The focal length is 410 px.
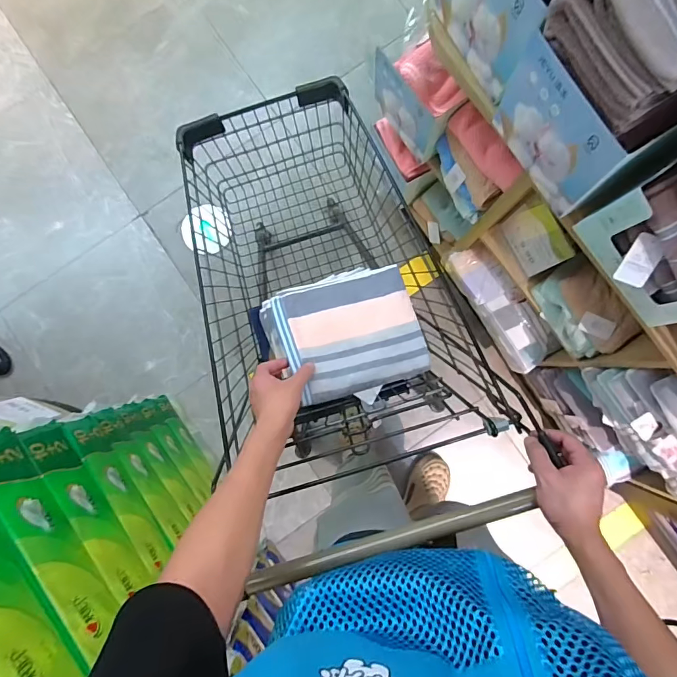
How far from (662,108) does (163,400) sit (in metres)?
1.333

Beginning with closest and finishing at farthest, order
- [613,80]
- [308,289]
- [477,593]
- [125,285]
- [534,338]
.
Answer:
[477,593], [613,80], [308,289], [534,338], [125,285]

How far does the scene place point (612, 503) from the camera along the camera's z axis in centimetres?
142.1

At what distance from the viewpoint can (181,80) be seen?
1579 mm

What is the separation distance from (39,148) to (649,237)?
6.382 feet

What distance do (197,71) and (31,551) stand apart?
166.5 cm

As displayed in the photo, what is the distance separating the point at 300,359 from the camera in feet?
2.159

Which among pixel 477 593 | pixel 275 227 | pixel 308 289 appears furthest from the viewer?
pixel 275 227

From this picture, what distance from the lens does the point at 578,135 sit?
534mm

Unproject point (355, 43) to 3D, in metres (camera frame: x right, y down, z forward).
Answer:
(0.065, -1.105, 1.536)

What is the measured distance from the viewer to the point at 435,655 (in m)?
0.330

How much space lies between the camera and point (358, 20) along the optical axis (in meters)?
1.533

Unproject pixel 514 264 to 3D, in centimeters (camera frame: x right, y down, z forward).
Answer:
(43.2, -18.2, 100.7)

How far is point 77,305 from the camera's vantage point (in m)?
1.522

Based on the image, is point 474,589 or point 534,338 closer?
point 474,589

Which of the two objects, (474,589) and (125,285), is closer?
(474,589)

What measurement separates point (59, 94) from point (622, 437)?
217.5cm

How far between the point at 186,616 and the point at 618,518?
1648 mm

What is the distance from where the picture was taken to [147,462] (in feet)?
3.388

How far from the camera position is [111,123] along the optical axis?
1.549 metres

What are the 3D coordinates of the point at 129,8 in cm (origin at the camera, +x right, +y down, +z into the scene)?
(-81.5, -128.6, 159.7)

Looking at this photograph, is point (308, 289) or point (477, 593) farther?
point (308, 289)

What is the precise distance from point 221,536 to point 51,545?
17.70 inches
